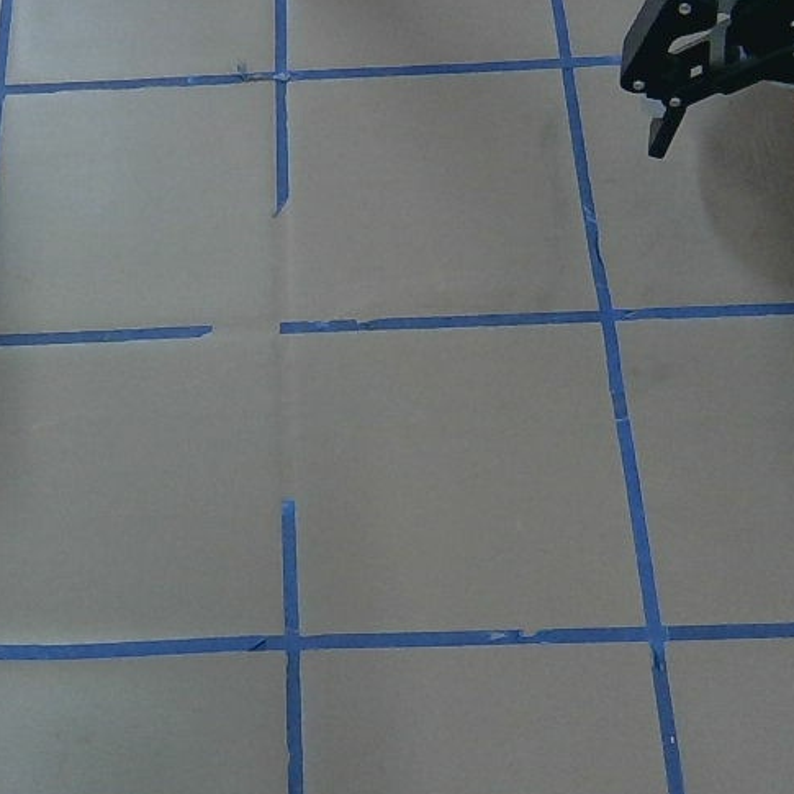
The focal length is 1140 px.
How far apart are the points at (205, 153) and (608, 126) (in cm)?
33.2
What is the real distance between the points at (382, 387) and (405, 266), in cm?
10.3
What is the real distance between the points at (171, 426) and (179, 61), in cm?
33.8
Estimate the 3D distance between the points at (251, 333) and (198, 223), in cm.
10.9
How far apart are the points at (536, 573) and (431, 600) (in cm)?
7.5
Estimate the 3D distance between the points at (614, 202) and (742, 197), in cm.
10.0
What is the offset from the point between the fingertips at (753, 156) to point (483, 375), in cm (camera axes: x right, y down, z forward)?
-7.0, 11.4, 30.9
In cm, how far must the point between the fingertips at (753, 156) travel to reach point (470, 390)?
33.8
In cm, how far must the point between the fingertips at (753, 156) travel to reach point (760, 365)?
34.6
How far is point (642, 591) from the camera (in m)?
0.79
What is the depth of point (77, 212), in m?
0.94
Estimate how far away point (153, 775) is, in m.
0.75
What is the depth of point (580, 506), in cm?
81.4
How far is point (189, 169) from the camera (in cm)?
94.9
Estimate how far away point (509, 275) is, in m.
0.90
